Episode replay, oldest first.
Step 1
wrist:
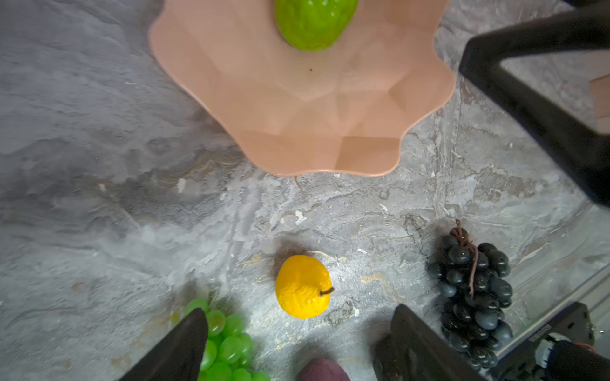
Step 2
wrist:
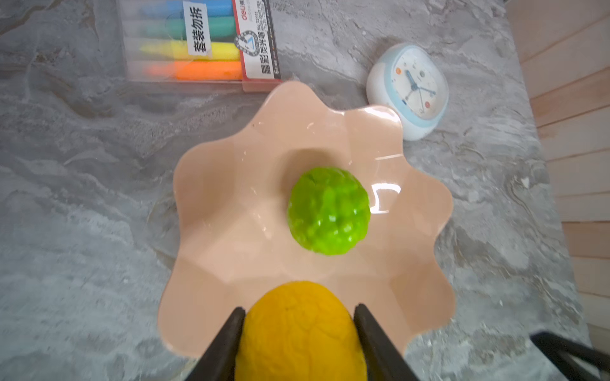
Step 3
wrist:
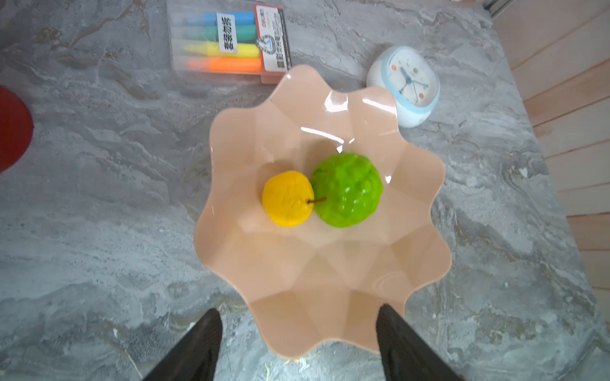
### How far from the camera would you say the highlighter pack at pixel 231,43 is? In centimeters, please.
approximately 24.7 cm

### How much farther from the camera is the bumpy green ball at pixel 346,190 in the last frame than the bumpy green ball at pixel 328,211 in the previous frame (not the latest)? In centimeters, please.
3.4 cm

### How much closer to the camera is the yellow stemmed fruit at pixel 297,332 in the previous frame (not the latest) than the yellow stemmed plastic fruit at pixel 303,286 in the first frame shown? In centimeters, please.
10.6 cm

